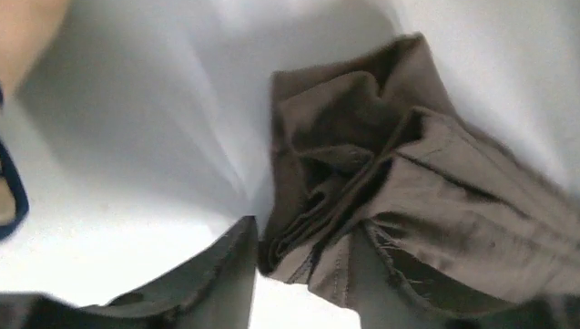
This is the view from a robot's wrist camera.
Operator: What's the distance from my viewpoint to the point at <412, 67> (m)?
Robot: 0.142 meters
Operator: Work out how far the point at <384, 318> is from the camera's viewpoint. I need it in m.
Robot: 0.080 meters
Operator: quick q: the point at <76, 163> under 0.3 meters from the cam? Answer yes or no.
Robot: yes
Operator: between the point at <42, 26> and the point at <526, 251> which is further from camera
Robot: the point at <526, 251>
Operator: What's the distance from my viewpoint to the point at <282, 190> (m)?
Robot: 0.153 meters
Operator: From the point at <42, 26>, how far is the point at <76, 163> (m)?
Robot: 0.058 meters
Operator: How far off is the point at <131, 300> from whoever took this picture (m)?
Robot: 0.075 meters
